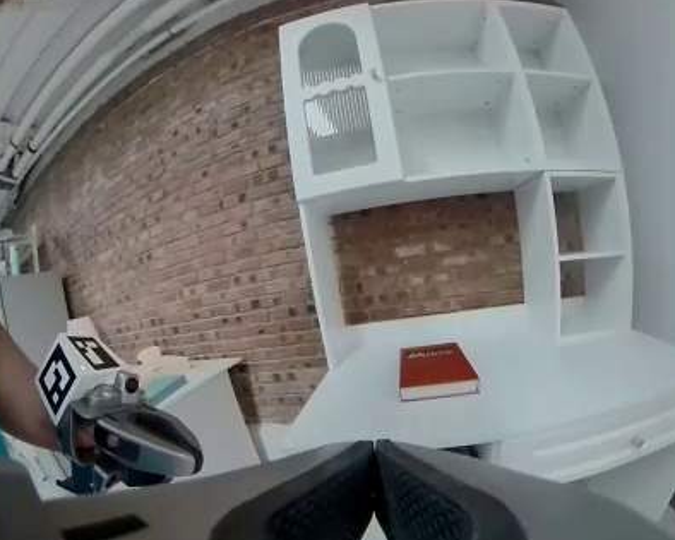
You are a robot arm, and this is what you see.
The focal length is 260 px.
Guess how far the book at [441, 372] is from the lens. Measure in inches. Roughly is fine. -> The camera is 21 in from the book at [441, 372].
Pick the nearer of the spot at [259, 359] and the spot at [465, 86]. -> Pretty sure it's the spot at [465, 86].
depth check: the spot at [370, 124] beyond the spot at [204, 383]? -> no
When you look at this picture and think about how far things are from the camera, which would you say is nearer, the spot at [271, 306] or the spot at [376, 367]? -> The spot at [376, 367], by the look of it.
